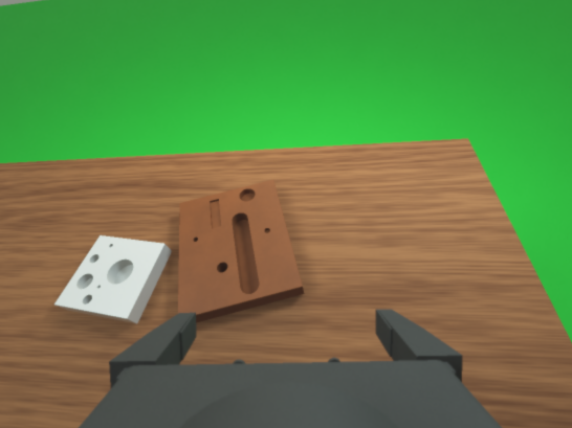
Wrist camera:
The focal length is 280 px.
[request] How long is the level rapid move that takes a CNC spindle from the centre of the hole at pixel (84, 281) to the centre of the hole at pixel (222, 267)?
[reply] approximately 7.9 inches
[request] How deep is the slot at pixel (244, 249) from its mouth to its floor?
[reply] approximately 0.8 inches
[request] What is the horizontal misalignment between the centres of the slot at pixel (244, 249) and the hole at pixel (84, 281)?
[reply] approximately 9.1 inches
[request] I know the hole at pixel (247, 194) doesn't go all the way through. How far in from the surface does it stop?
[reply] approximately 0.5 inches
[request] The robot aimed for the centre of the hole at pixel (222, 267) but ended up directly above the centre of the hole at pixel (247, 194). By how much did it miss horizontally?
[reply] approximately 5.0 inches
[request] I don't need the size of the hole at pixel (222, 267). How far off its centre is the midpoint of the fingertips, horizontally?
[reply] approximately 6.5 inches
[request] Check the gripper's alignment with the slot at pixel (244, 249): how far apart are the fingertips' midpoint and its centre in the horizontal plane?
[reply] approximately 6.7 inches
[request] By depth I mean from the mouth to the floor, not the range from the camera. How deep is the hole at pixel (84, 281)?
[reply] approximately 0.5 inches
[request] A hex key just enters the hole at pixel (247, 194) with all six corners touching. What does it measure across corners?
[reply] approximately 1.0 inches
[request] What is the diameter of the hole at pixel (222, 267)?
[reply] approximately 0.6 inches
